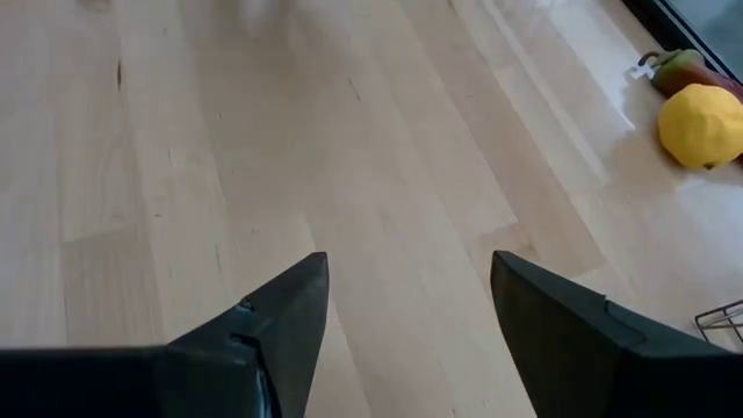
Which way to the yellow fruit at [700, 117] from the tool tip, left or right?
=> Right
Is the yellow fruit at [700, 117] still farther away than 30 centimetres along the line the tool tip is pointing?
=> No
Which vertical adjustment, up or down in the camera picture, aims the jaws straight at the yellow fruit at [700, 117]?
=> Up
